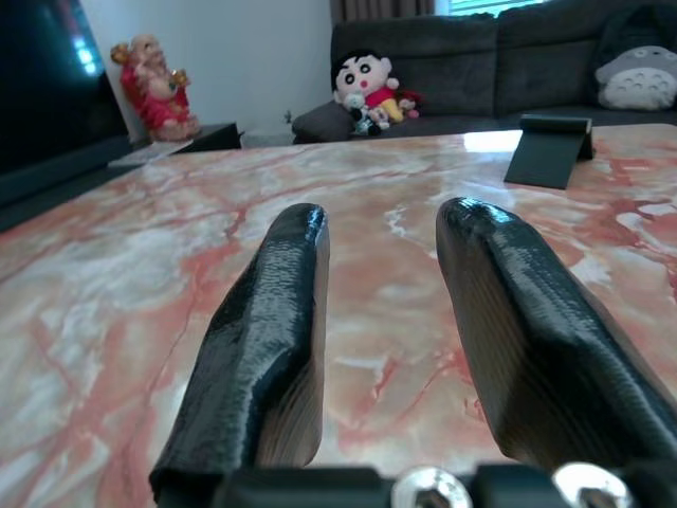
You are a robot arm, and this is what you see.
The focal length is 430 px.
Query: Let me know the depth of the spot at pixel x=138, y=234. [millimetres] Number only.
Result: 489
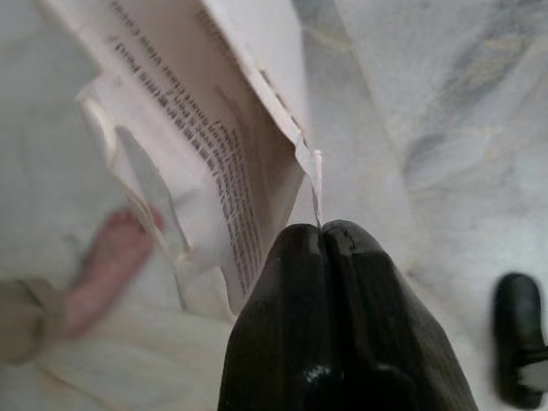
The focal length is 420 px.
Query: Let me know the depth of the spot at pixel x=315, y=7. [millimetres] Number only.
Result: 662
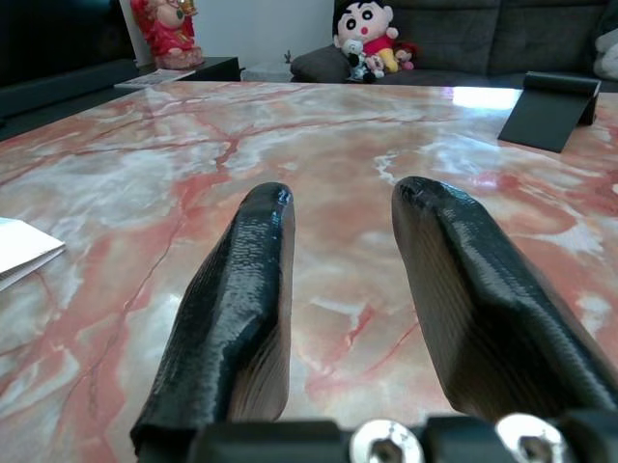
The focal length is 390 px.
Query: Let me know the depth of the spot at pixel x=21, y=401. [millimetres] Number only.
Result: 189
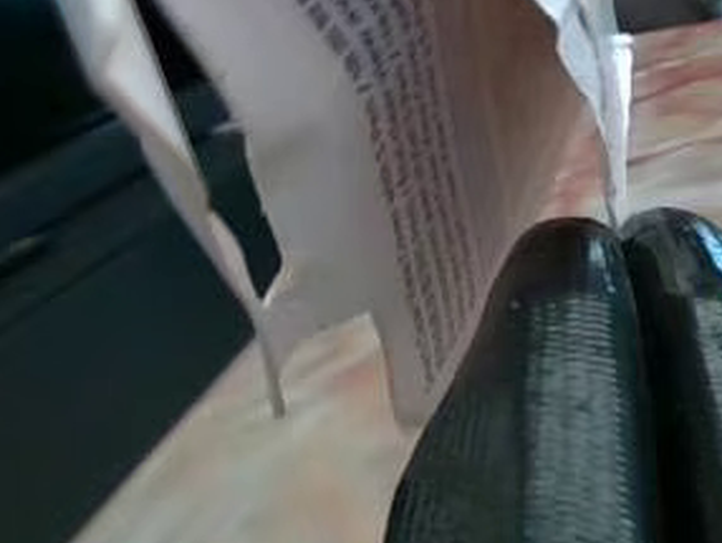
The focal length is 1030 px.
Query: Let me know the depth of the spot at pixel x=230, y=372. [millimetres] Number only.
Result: 487
